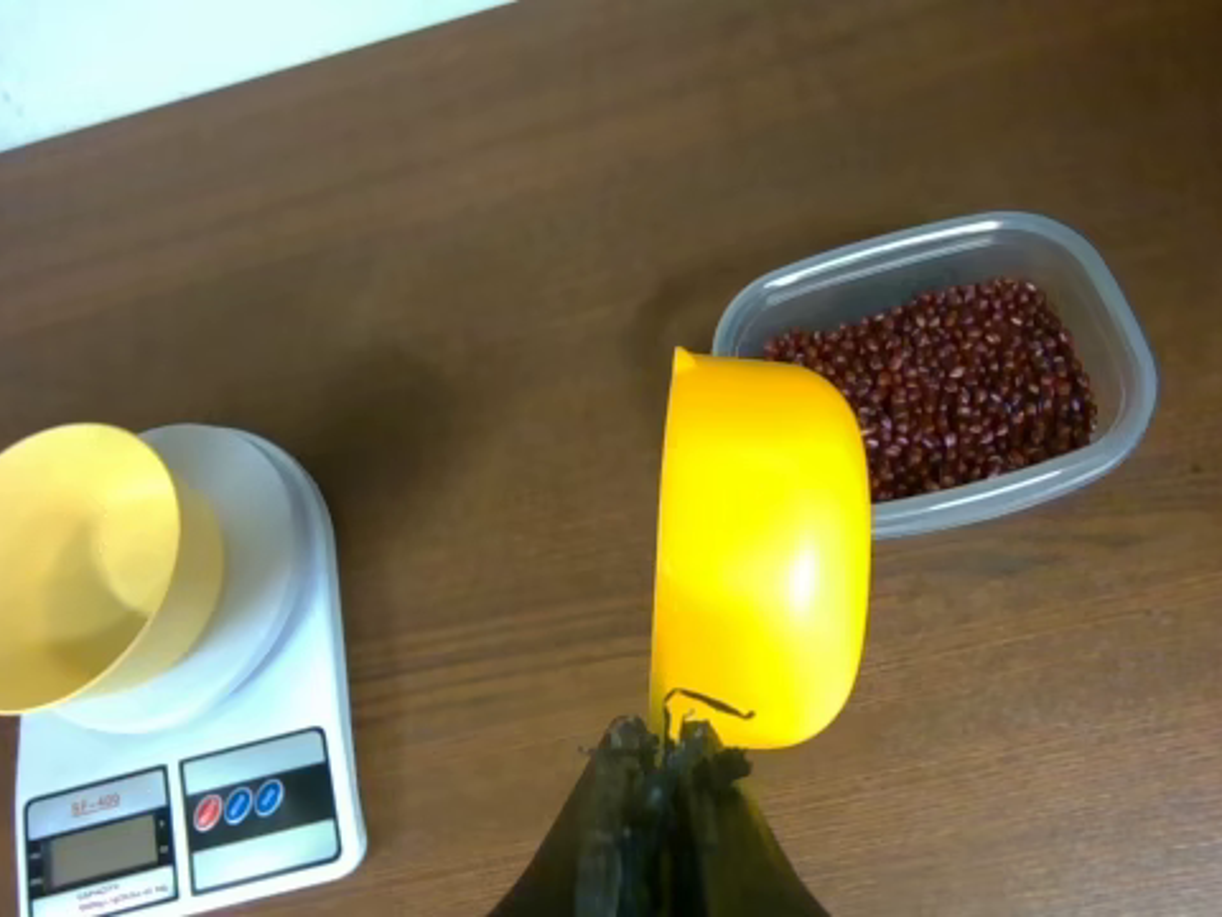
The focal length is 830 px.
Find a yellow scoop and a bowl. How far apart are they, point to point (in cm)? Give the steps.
Yellow scoop: at (765, 480), depth ~ 10.1 cm
Bowl: at (856, 281), depth ~ 34.8 cm
Offset in the image plane ~ 10.2 cm
Depth offset = 34.8 - 10.1 = 24.7 cm
Total distance = sqrt(offset in the image plane**2 + depth offset**2) = sqrt(10.2**2 + 24.7**2) = 26.7 cm
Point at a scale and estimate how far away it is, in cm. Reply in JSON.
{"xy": [187, 790], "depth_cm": 35.5}
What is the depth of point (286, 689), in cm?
36.2
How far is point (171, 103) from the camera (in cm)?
53.8
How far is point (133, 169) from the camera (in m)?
0.522
